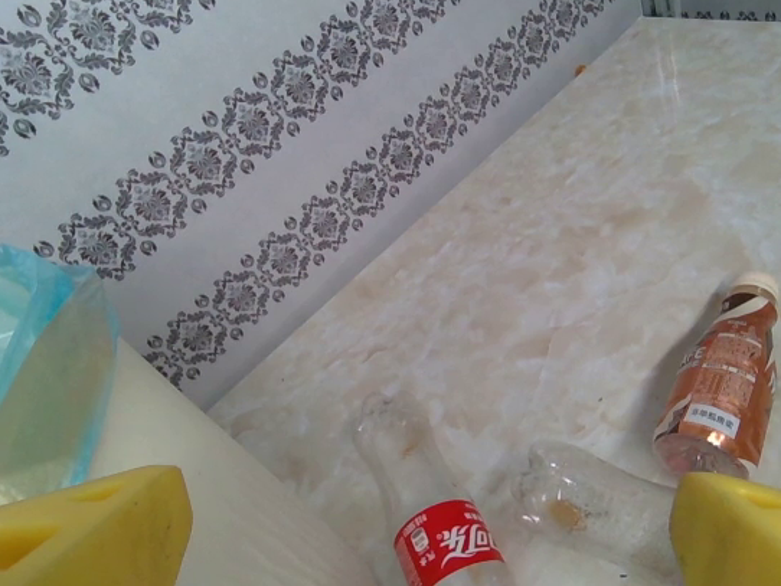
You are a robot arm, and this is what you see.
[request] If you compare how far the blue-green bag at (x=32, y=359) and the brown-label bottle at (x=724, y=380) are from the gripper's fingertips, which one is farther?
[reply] the brown-label bottle
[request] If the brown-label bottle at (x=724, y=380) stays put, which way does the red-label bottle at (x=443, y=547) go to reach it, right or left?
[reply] right
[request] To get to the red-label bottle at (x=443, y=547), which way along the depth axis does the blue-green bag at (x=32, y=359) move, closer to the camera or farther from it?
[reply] farther
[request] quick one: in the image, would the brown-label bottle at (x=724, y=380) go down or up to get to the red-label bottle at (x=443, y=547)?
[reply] down
